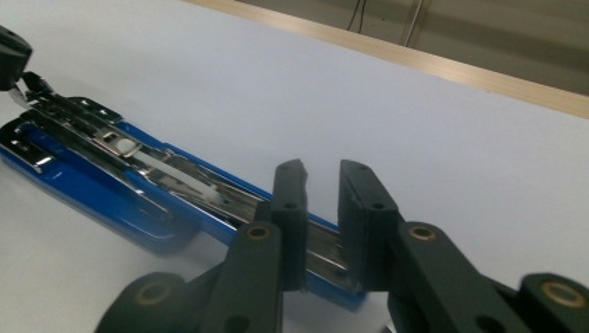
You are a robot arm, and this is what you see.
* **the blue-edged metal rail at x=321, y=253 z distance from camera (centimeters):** 9.2
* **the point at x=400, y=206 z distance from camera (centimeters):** 17.5
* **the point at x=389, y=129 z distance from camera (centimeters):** 22.4
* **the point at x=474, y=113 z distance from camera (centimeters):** 24.9
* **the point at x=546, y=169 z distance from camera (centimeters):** 20.7
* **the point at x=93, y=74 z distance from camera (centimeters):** 24.4
